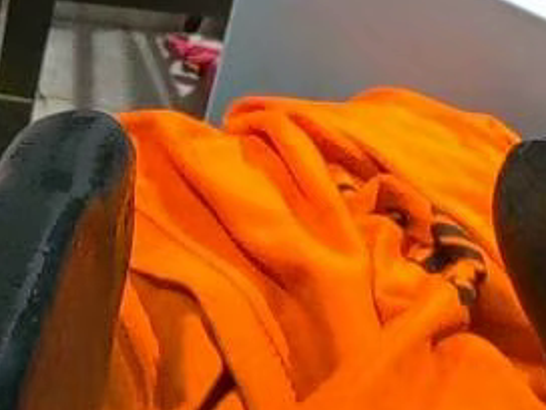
the surface at (49, 208) camera depth (metres):
0.073
the surface at (290, 388) camera depth (metres):
0.221
the surface at (372, 37) camera depth (metres):
0.370
the surface at (452, 356) camera depth (metres):
0.244
the surface at (5, 115) camera depth (metres):
0.777
the surface at (356, 59) camera depth (metres):
0.377
